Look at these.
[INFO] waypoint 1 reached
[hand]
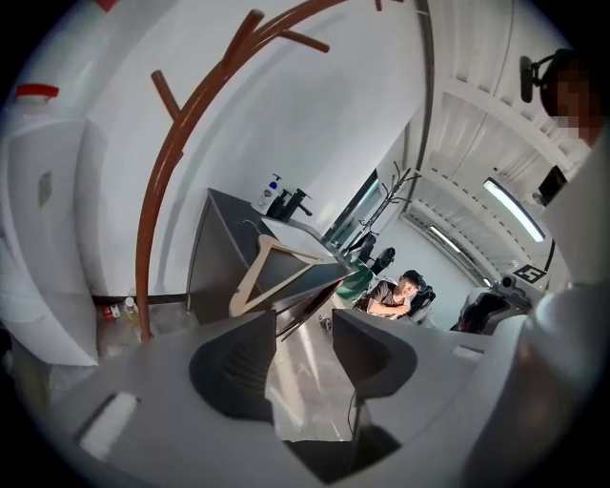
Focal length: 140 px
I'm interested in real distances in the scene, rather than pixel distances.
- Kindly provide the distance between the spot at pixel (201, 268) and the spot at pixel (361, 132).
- The segment joining the spot at pixel (201, 268) and the spot at pixel (361, 132) has a length of 114.9cm.
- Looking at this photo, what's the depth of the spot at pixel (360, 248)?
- Looking through the camera, the spot at pixel (360, 248) is about 128.1cm away.
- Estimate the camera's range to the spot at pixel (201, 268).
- Looking through the camera, the spot at pixel (201, 268) is about 47.9cm away.
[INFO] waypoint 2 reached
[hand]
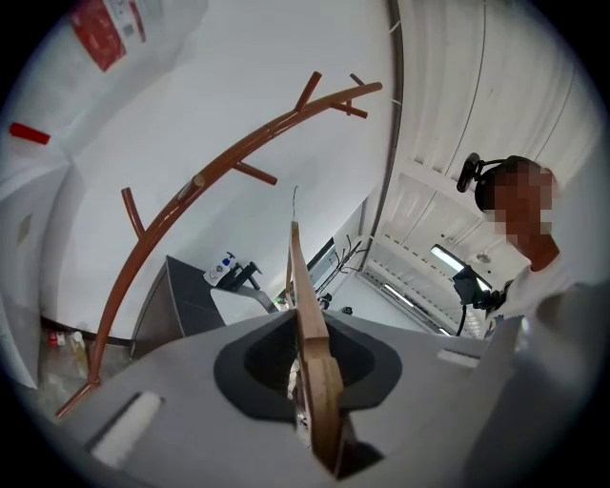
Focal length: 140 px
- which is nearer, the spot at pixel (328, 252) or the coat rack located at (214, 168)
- The spot at pixel (328, 252) and the coat rack located at (214, 168) differ in depth, and the closer of them is the coat rack located at (214, 168).
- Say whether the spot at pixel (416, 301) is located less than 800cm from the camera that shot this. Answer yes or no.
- Yes.
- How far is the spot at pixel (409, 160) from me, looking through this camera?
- In this image, the depth of the spot at pixel (409, 160) is roughly 131.7cm.
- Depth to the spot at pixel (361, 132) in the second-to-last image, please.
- Seen from the camera, the spot at pixel (361, 132) in the second-to-last image lies at a depth of 75.8cm.
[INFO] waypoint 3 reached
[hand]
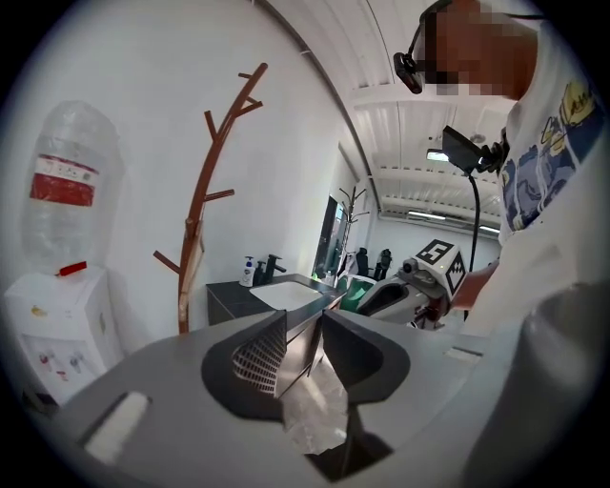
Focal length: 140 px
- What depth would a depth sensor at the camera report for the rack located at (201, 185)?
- The rack located at (201, 185) sits 32.7cm from the camera.
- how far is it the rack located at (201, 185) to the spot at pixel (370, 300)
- Taking depth into account, the rack located at (201, 185) and the spot at pixel (370, 300) are 47.5cm apart.
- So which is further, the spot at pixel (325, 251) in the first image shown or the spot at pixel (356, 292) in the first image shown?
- Of the pair the spot at pixel (325, 251) in the first image shown and the spot at pixel (356, 292) in the first image shown, the one farther out is the spot at pixel (356, 292) in the first image shown.
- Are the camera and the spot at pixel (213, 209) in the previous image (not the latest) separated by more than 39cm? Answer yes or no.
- Yes.
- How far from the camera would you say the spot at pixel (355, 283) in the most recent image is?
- In camera coordinates, the spot at pixel (355, 283) in the most recent image has a depth of 206.3cm.
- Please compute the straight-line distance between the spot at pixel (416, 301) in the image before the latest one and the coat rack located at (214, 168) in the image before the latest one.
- Taking depth into account, the spot at pixel (416, 301) in the image before the latest one and the coat rack located at (214, 168) in the image before the latest one are 544.1cm apart.
